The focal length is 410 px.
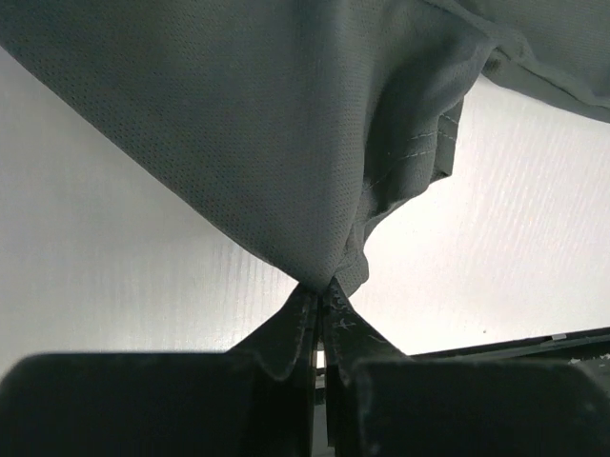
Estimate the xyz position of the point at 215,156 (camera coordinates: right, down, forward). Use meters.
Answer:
(-0.032, -0.026, 0.149)

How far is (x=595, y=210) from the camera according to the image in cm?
23.2

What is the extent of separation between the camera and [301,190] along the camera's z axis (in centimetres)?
15.3

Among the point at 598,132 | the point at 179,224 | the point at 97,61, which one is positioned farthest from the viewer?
the point at 598,132

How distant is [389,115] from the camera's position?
0.173m

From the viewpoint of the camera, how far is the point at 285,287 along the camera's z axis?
0.190 meters

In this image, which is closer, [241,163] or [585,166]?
[241,163]

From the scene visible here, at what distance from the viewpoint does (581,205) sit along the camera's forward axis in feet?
0.744

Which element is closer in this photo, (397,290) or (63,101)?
(63,101)

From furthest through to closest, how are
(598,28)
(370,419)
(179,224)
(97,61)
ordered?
(598,28) → (179,224) → (97,61) → (370,419)

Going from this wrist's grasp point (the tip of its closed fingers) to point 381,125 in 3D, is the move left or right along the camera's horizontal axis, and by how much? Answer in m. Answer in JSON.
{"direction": "right", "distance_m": 0.028}

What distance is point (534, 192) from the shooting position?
0.213 m

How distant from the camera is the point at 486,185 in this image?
0.664ft

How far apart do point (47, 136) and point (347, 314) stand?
11.7cm

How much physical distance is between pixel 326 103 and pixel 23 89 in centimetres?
10.0

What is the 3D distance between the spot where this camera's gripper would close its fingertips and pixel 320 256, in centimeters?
1.0

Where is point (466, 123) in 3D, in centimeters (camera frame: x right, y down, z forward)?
(7.5, -4.9, 18.6)

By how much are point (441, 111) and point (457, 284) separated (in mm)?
99

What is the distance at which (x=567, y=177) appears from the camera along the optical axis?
0.216 m

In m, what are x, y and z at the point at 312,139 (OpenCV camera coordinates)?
(0.003, -0.033, 0.154)

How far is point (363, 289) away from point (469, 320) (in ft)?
0.253

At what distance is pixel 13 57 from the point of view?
0.125m

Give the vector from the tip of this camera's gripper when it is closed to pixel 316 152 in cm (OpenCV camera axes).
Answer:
(-0.1, -4.9, 0.5)

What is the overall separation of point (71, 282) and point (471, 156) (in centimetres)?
18.2

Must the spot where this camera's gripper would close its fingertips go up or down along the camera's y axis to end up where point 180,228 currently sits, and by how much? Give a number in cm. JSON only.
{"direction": "up", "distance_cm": 2.1}

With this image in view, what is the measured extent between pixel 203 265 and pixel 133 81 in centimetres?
7.5

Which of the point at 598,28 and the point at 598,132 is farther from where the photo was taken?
the point at 598,132
